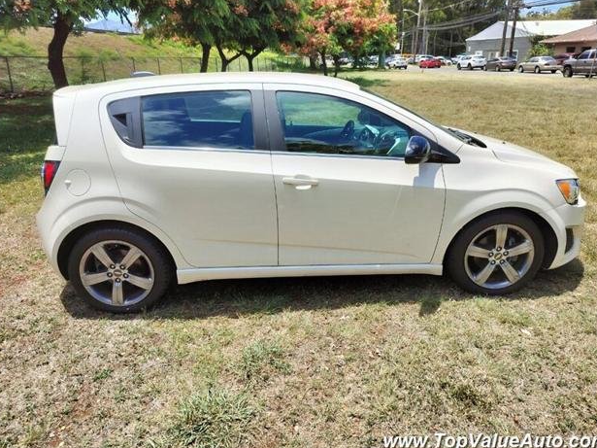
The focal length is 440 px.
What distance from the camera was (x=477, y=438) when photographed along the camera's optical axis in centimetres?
224

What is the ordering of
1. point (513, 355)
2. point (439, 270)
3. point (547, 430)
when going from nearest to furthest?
point (547, 430) < point (513, 355) < point (439, 270)

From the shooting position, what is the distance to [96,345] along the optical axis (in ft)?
9.68

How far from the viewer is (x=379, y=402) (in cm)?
244

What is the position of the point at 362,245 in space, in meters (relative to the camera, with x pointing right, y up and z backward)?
(0.46, -0.15, -3.19)

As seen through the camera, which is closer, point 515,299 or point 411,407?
point 411,407

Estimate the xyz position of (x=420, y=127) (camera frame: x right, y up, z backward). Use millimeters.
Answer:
(867, 681, -3112)

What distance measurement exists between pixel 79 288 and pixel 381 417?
2274 mm

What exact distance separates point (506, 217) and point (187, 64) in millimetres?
27628

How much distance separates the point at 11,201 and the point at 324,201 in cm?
463

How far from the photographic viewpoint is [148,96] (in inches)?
120

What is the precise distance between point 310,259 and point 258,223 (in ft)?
1.56

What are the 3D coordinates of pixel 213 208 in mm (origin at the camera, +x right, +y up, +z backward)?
(-585, 106, -3015)

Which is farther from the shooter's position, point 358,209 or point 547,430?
point 358,209

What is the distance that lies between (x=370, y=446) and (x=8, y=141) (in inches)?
391

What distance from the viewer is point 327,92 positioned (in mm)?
3111

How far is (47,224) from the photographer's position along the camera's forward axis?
10.1ft

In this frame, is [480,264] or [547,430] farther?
[480,264]

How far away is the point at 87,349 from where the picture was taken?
2917 millimetres

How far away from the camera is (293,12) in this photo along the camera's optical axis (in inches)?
560

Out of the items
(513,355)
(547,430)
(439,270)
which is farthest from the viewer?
(439,270)

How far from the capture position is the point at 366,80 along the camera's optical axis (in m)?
26.5

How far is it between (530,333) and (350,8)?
2407 cm
